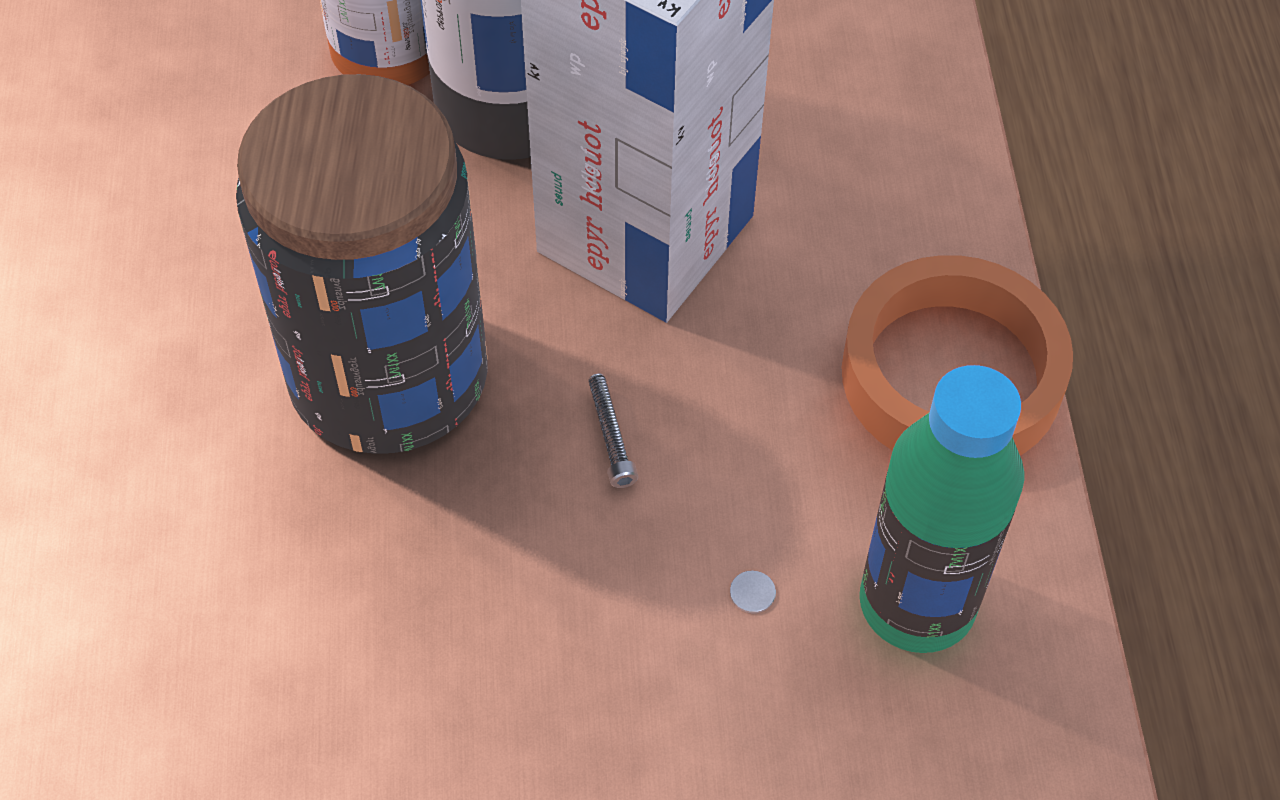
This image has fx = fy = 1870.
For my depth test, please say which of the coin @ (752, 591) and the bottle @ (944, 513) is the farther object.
The coin.
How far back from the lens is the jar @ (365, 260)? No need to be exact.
About 69 cm.
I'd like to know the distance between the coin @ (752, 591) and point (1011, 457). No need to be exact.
About 15 cm.
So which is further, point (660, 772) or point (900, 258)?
Point (900, 258).
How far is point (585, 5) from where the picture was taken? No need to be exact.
About 71 cm.
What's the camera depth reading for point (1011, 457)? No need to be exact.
About 66 cm.
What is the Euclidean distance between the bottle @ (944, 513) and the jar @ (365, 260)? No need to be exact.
About 23 cm.
